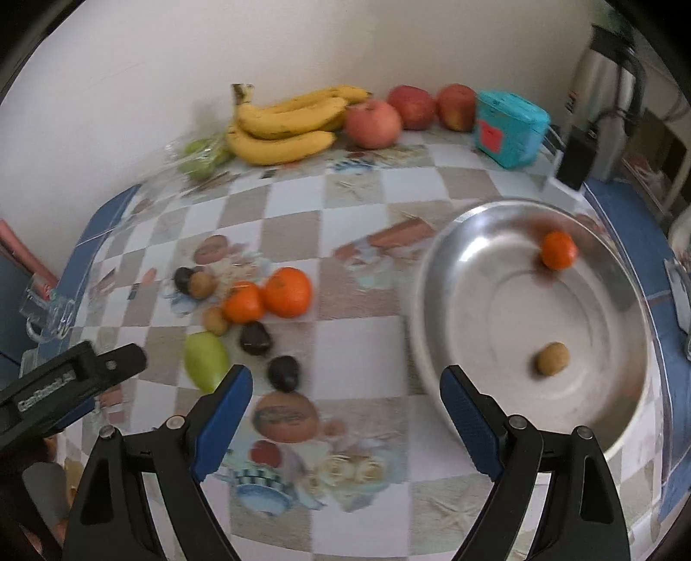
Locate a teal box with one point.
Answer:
(510, 130)

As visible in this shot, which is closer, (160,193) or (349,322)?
(349,322)

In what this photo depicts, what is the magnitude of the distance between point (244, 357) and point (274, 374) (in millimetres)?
44

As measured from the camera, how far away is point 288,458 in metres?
0.158

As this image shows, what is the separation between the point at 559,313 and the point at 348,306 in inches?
7.26

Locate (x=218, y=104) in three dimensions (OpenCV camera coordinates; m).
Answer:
(-0.230, -0.352, 0.350)

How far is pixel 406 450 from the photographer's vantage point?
0.150m

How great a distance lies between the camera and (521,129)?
20.6 cm

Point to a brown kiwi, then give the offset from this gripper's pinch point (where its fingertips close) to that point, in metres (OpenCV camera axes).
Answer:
[553, 358], offset (0.146, 0.007, 0.011)

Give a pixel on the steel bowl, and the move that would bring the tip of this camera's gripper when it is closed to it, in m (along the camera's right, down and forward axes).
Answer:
(484, 242), offset (0.122, -0.085, 0.078)

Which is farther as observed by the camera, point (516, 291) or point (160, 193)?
point (160, 193)

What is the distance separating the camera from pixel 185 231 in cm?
29.6

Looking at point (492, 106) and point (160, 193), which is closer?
point (492, 106)

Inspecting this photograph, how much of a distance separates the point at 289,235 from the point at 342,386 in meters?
0.156

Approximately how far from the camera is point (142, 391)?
20.0 centimetres

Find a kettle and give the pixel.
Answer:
(609, 86)

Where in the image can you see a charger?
(575, 164)

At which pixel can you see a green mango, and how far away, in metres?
(206, 360), 0.170 metres

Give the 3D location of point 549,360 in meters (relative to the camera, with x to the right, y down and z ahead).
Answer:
(0.145, 0.045, 0.142)

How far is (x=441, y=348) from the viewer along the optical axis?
17.0cm

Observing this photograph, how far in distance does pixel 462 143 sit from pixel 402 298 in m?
0.263

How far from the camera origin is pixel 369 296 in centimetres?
21.0

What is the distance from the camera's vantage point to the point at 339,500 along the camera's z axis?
0.139 meters
